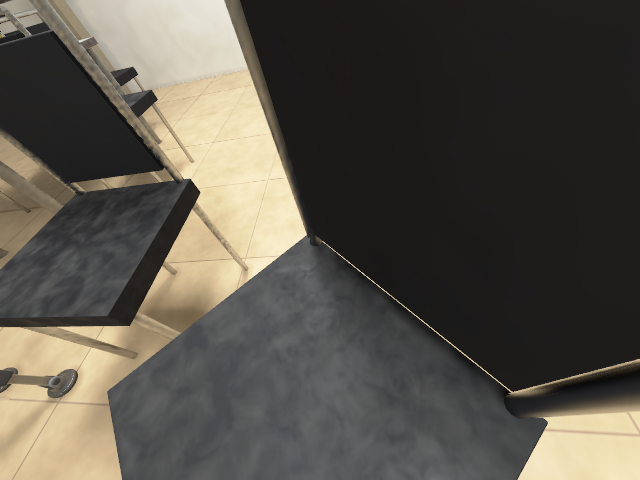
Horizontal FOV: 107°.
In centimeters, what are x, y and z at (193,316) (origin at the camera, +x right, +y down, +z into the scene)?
(-53.9, 32.6, 101.6)

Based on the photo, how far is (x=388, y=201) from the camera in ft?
0.71

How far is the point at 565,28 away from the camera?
83 millimetres

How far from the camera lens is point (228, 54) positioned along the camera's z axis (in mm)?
3001

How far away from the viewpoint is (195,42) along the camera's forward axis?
2.92 meters

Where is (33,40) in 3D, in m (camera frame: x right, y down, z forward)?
(-0.565, -0.393, 0.470)

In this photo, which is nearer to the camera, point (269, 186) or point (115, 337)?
point (115, 337)

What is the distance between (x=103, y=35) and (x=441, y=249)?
4599mm

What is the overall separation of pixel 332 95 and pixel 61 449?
1.34 m

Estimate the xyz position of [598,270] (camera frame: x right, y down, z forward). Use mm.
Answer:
(142, 16, 122)

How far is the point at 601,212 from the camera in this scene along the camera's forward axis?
0.11 m

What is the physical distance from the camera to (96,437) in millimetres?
799

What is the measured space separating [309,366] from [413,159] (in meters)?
0.32

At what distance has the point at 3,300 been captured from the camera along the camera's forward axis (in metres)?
0.56

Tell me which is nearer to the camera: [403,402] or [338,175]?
[338,175]

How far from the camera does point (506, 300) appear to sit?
0.18m

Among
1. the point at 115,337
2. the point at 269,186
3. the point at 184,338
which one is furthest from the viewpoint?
the point at 269,186

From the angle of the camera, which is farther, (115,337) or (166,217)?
(115,337)

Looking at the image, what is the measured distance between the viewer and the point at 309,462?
0.29m

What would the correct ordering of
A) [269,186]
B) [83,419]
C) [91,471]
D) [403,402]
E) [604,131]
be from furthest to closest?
[269,186], [83,419], [91,471], [403,402], [604,131]

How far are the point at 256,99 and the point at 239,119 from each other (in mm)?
404

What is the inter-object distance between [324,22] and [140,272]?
2.046ft

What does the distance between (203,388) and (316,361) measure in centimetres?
17.8
